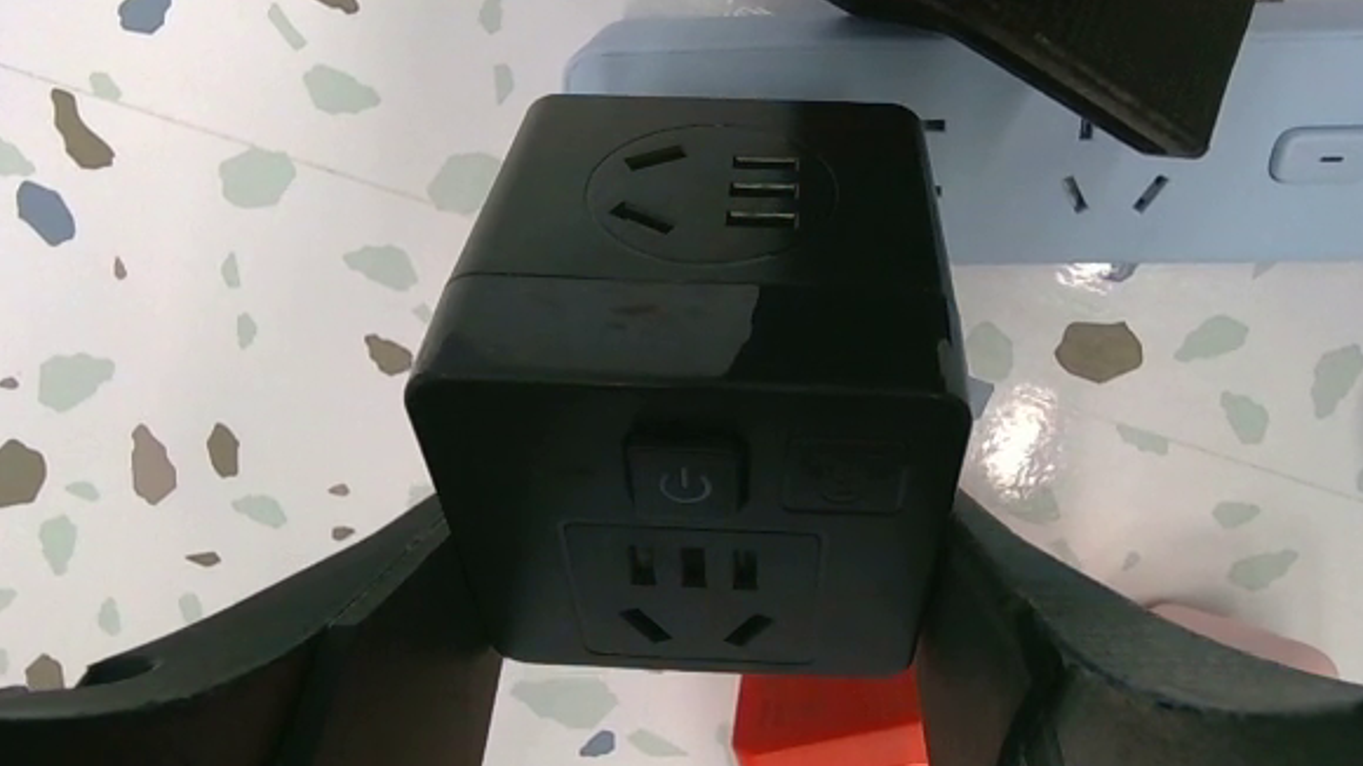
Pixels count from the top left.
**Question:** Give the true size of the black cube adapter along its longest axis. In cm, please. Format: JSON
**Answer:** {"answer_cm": 7.9}

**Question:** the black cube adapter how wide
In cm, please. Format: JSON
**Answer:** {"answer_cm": 5.5}

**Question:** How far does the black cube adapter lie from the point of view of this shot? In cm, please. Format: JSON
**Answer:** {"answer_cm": 9.0}

